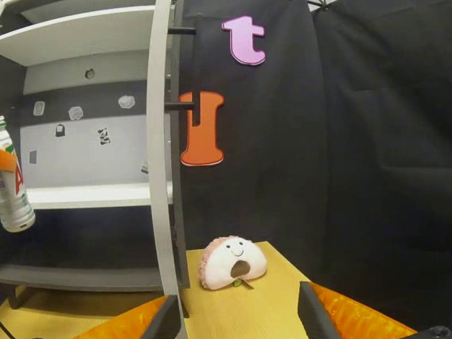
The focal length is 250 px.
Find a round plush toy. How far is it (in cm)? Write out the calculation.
Pixel: (234, 261)
Opposite edges: (198, 269), (261, 251)
Apparent size = sqrt((261 - 198)^2 + (269 - 251)^2) = 66 px
True size ≈ 18.9 cm
Depth = focal length * true size / apparent size = 250 * 18.9 / 66 = 71.6 cm
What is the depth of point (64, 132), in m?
0.64
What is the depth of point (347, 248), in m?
1.05
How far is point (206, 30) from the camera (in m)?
0.90
